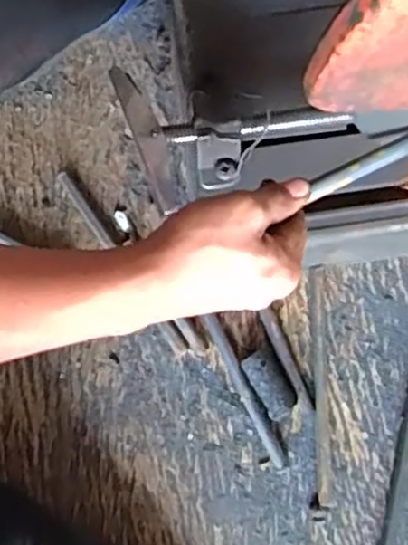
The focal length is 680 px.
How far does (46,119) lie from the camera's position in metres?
0.63

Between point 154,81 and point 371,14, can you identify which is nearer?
point 371,14

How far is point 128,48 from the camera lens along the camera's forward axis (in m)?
0.64

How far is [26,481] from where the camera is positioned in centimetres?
56.5

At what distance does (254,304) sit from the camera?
1.323 ft

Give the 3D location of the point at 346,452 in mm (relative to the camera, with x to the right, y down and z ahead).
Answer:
(120, 151, 566)

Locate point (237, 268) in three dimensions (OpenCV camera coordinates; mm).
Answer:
(18, -2, 371)

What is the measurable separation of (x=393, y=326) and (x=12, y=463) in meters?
0.35

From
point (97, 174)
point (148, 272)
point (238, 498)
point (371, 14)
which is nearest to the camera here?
point (371, 14)

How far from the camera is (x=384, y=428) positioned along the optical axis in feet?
1.87

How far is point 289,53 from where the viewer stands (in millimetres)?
572

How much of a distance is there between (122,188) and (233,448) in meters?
0.25

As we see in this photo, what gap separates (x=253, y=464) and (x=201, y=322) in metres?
0.13

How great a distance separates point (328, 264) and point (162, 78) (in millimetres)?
234

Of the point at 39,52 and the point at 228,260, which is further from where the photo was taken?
the point at 39,52

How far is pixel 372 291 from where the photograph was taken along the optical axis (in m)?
0.59

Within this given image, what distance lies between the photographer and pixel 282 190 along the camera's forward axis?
1.318 ft

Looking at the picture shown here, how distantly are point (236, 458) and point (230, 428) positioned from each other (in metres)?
0.03

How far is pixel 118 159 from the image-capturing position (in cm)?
61.9

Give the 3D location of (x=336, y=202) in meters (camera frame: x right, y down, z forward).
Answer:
(0.107, -0.057, 0.547)

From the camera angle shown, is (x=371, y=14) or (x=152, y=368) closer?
(x=371, y=14)

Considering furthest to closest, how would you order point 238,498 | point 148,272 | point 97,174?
1. point 97,174
2. point 238,498
3. point 148,272

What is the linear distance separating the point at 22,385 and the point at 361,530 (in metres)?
0.31
